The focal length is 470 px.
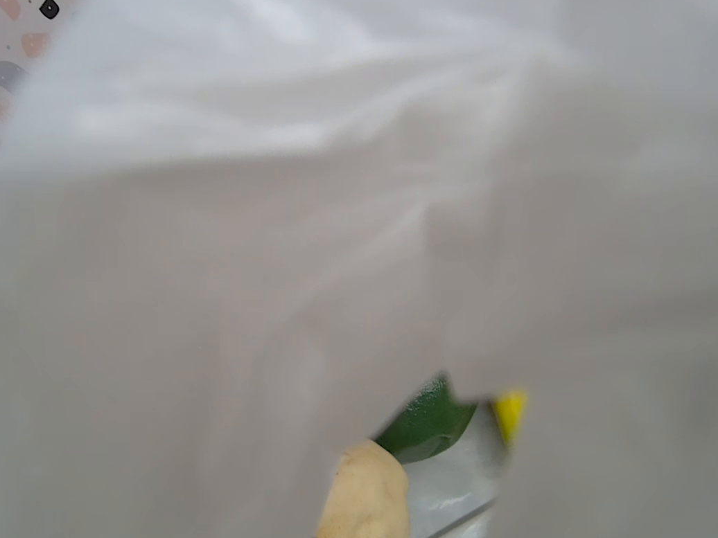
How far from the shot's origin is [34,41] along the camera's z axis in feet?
1.65

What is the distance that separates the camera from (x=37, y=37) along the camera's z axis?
50.0cm

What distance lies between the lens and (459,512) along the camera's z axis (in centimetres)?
23.7

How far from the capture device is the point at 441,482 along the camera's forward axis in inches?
9.79

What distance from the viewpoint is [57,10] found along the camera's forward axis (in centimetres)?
49.8
